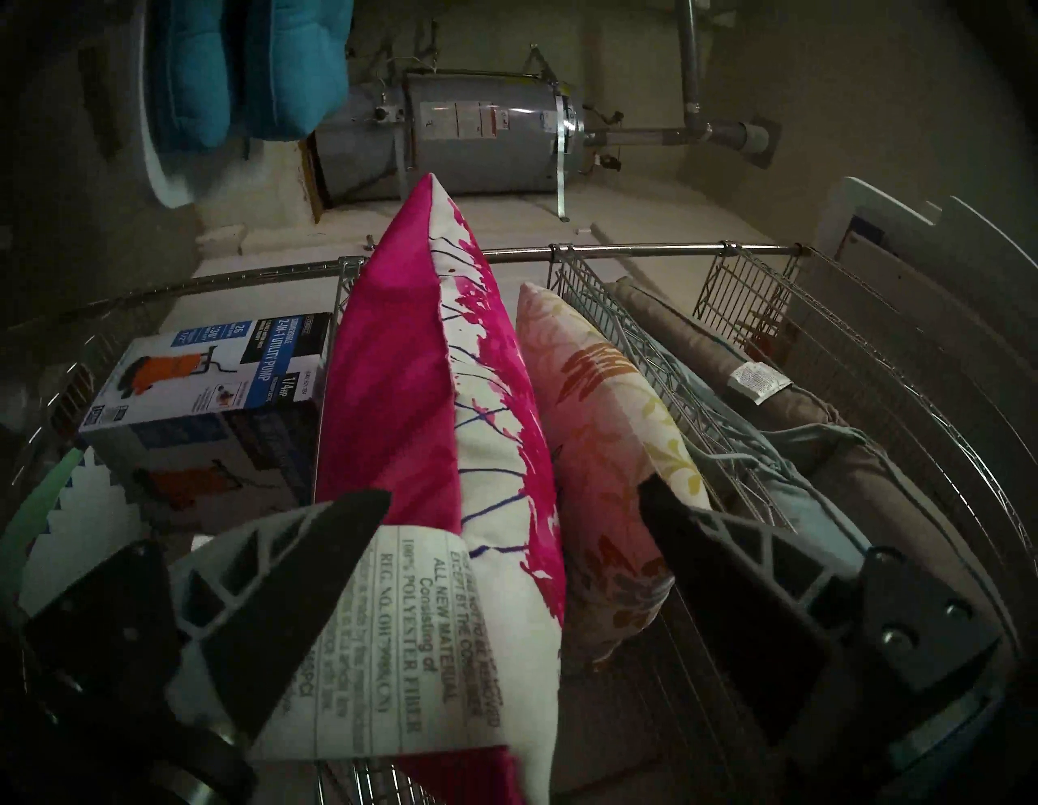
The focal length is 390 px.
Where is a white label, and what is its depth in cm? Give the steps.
Pixel: (758, 381)
Endpoints: (736, 368), (775, 392)
Size in the image = √((775 - 736)² + (392 - 368)²) = 46 px
Actual size ≈ 5.4 cm
Distance from the camera = focal length · actual size / size in the image = 390 · 5.4 / 46 = 45.8 cm
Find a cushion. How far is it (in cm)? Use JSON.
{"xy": [297, 82], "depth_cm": 37.1}
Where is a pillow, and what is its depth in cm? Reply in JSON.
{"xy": [610, 431], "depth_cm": 27.1}
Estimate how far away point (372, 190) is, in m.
1.995
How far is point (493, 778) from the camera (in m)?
0.094
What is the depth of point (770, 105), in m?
1.980
